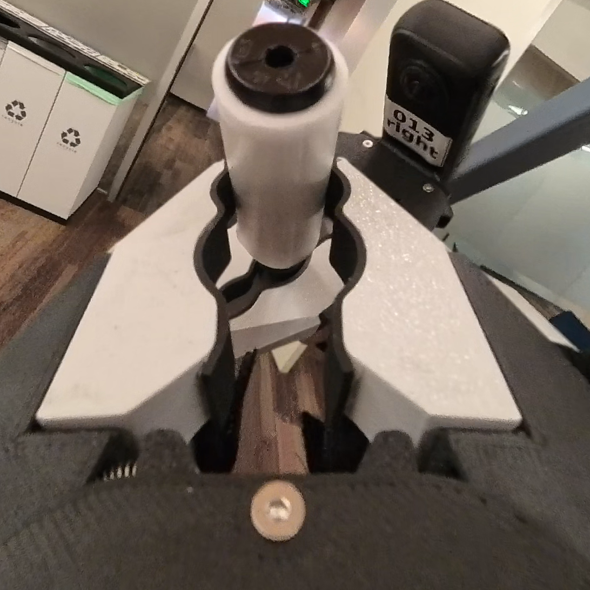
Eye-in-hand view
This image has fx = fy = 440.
Input: Need depth of point (x=293, y=417) from the camera. Give it in centimetres.
Output: Around 208 centimetres.
Input: Camera-to-point (x=509, y=409) range? Give it in centimetres.
Output: That's 7 centimetres.
Input: Tell me if point (x=505, y=270) is nearer to the camera than 200 centimetres.
Output: no
Input: Estimate depth: point (x=64, y=171). Give it in centimetres.
Output: Roughly 199 centimetres.
Input: does point (x=105, y=178) exceed 660 centimetres in distance from the camera
Output: no
Input: What's farther from the viewpoint: point (x=123, y=190) or point (x=441, y=409)?
Output: Point (x=123, y=190) sits farther back.
